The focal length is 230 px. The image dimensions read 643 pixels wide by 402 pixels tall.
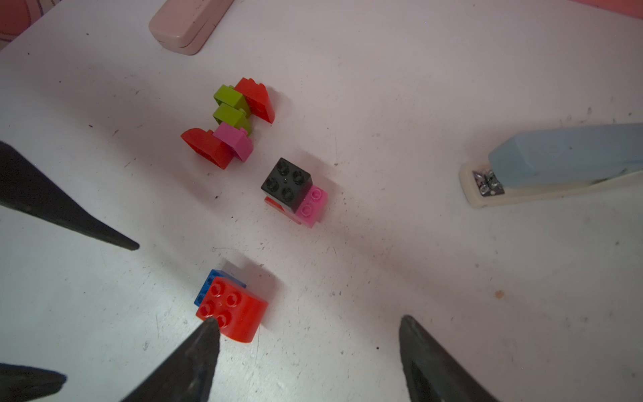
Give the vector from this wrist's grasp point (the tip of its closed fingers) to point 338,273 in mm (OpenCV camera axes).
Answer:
(26, 16, 126)

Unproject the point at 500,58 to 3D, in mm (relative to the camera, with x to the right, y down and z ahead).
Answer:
(243, -169, 286)

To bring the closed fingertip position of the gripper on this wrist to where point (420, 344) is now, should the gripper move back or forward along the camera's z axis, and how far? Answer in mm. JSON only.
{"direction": "back", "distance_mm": 19}

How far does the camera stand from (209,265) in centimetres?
23.6

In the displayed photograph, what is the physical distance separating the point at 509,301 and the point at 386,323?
111 millimetres

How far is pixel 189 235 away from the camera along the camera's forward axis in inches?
9.81

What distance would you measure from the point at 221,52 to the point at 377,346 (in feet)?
1.330

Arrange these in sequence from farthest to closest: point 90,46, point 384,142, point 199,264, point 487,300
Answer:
1. point 90,46
2. point 384,142
3. point 199,264
4. point 487,300

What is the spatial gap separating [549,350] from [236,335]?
0.847 feet

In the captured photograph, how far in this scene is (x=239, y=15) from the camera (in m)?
0.361

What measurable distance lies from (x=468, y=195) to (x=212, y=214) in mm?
273

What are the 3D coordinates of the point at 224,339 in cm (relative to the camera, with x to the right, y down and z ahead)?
(-8.2, 12.2, 21.2)

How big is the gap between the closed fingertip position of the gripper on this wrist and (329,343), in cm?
12.9

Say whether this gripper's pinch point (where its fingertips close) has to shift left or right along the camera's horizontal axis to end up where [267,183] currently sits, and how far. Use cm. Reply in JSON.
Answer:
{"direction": "left", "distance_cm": 3.9}

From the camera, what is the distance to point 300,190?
0.196m

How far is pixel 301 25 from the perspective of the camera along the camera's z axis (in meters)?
0.341

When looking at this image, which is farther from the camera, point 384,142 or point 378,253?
point 384,142

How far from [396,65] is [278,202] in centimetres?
24.1

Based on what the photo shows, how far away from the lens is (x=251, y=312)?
0.191m

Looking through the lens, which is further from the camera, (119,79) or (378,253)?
(119,79)

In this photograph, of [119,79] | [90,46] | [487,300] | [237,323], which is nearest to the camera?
[237,323]

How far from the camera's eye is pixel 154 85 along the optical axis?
1.074 feet

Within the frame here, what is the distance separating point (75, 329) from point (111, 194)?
138 mm

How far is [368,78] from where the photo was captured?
0.296 meters

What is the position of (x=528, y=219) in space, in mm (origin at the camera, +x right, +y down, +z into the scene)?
(214, 17, 221)

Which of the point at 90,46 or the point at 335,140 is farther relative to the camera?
the point at 90,46

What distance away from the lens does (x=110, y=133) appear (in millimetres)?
306
